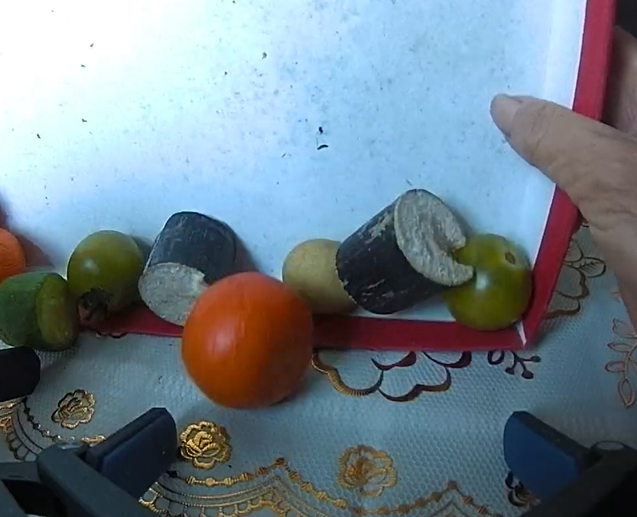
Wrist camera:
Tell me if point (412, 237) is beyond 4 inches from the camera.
Yep

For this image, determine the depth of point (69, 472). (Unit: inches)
Approx. 2.9 inches

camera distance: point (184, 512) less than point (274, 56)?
Yep

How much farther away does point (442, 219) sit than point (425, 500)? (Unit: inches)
Approx. 1.4 inches

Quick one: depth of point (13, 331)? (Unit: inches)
Approx. 6.5 inches

